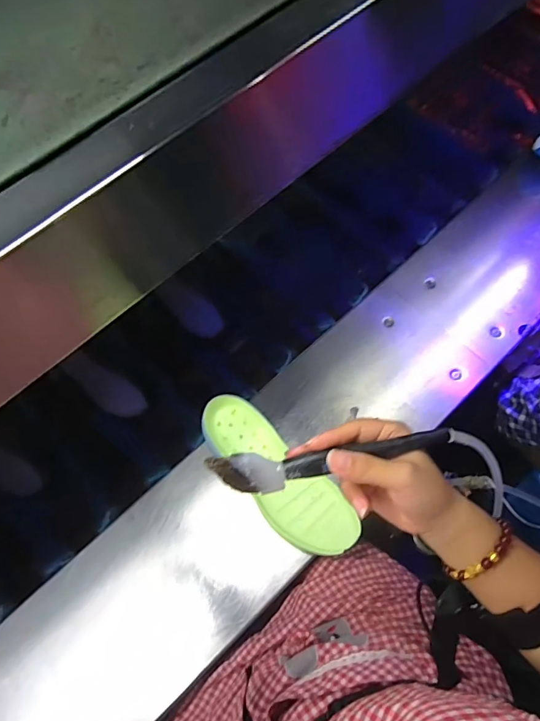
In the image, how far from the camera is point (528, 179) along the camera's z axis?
875 mm

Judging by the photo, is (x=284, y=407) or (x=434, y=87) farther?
(x=434, y=87)

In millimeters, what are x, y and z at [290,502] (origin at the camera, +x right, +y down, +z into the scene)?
(31, 202, 577)

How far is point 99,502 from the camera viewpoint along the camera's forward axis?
70.2 cm

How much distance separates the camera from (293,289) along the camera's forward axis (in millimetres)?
940

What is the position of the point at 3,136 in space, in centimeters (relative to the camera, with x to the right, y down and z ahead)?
(-17.5, -14.3, 35.1)

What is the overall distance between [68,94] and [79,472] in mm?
528

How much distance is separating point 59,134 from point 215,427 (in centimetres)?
38.9

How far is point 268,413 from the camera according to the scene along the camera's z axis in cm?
69.1

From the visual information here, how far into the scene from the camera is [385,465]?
0.914 ft

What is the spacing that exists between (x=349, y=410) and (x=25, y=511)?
1.876 ft

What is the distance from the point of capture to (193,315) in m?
0.81

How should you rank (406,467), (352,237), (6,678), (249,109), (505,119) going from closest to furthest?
1. (406,467)
2. (6,678)
3. (249,109)
4. (352,237)
5. (505,119)

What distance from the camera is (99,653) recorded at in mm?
600

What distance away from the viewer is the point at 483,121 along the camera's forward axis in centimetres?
115.8

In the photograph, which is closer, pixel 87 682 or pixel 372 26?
pixel 87 682

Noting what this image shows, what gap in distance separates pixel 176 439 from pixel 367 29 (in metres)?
0.76

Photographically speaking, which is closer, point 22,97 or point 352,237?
point 22,97

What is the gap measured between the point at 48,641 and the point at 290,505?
0.38 metres

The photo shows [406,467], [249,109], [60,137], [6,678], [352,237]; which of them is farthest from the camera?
[352,237]

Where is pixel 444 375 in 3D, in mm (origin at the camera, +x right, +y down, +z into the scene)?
(287, 30, 679)

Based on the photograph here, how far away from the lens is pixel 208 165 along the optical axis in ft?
2.67

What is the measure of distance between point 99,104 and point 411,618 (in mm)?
588
